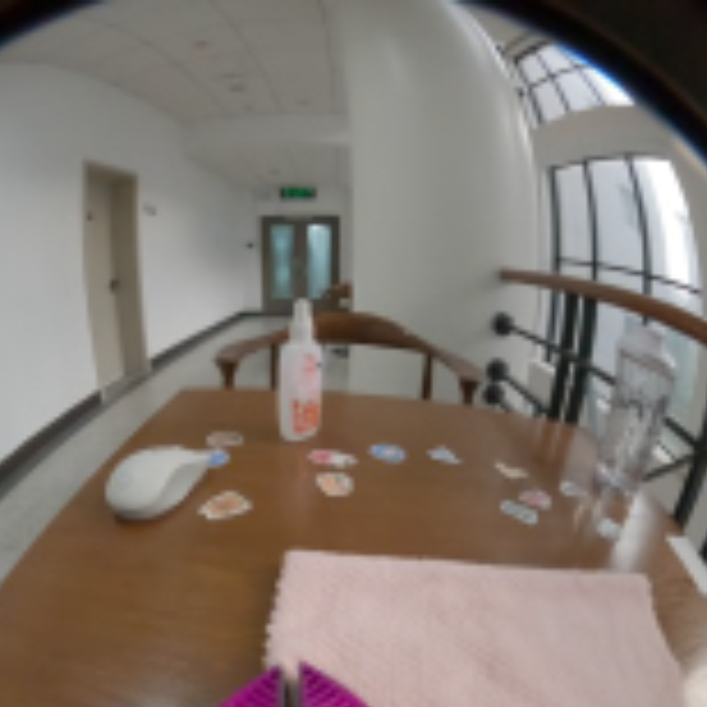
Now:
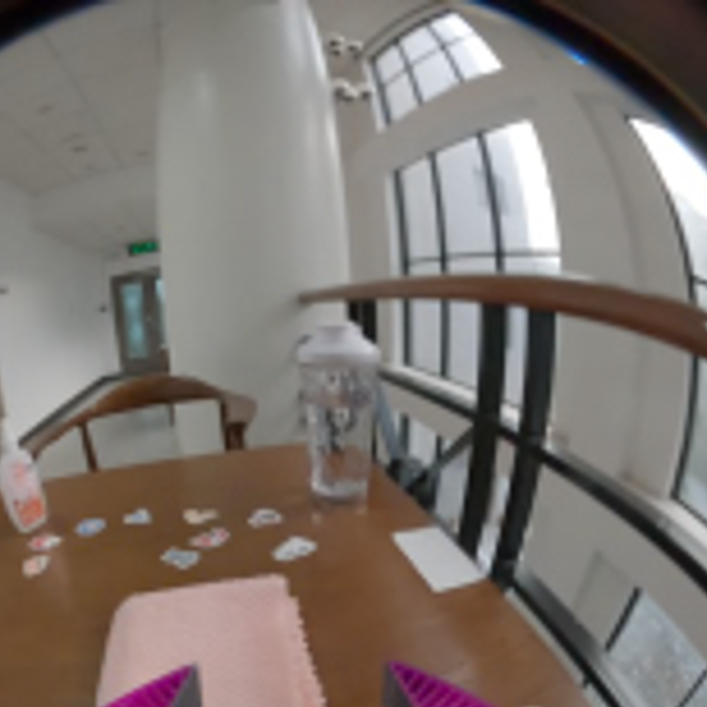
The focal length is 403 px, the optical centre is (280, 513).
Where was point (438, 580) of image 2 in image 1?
[702, 586]
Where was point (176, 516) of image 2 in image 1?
[487, 465]
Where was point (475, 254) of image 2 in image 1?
[624, 270]
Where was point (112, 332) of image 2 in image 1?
[258, 269]
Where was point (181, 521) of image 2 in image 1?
[494, 471]
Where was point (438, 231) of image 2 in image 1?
[590, 238]
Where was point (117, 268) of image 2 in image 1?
[268, 208]
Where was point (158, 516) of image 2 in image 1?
[466, 460]
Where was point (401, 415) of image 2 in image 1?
hidden
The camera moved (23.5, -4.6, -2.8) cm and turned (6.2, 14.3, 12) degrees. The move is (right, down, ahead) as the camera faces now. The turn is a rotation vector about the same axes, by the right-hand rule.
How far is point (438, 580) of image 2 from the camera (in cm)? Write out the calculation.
Same point in image 1: (702, 586)
Lens distortion: too large to triangulate
Estimated depth: about 34.2 cm
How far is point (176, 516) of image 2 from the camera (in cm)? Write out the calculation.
Same point in image 1: (487, 465)
Lens distortion: too large to triangulate
Estimated depth: about 47.8 cm
